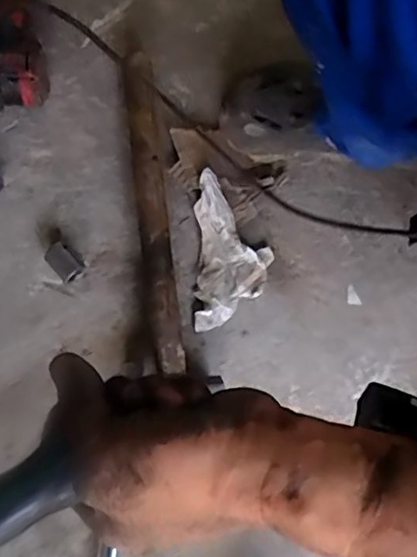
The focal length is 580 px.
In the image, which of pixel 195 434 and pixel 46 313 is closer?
pixel 195 434

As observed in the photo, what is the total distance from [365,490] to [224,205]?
1.481ft

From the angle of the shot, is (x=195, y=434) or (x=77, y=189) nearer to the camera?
(x=195, y=434)

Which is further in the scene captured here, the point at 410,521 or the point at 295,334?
the point at 295,334

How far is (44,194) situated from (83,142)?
0.240ft

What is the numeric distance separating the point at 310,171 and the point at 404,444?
474 mm

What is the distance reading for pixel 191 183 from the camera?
647mm

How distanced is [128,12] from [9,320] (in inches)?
15.62

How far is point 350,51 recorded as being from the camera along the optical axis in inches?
12.95

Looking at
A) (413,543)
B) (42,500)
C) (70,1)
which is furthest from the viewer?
(70,1)

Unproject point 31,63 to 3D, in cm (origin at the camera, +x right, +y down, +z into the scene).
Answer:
(-18.9, -22.8, 61.2)

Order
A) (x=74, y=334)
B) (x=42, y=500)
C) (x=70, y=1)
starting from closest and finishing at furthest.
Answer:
(x=42, y=500) < (x=74, y=334) < (x=70, y=1)

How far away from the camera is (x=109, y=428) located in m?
0.224

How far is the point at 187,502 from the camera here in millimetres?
215

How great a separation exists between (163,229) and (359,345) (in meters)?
0.247

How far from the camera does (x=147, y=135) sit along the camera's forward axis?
62.4cm

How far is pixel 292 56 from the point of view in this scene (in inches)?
28.06

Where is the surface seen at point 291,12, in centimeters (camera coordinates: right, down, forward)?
(5.3, -17.4, 39.5)

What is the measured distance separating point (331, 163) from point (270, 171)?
0.230ft

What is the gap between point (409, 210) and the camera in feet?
2.217

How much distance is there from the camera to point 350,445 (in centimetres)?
23.7

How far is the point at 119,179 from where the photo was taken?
65.3cm

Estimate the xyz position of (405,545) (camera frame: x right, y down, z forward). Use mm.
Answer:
(69, 94, 207)
